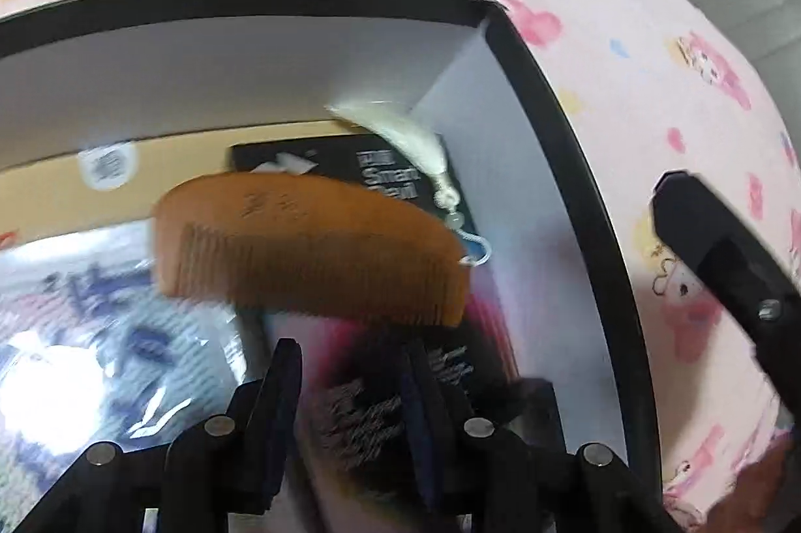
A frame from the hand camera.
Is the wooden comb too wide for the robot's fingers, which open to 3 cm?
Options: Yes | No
Yes
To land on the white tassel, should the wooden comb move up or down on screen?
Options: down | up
up
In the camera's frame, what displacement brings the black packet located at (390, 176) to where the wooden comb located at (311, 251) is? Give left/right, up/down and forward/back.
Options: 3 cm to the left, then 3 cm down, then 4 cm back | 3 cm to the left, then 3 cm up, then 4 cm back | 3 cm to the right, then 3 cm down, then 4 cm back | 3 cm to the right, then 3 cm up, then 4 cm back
3 cm to the left, then 3 cm down, then 4 cm back
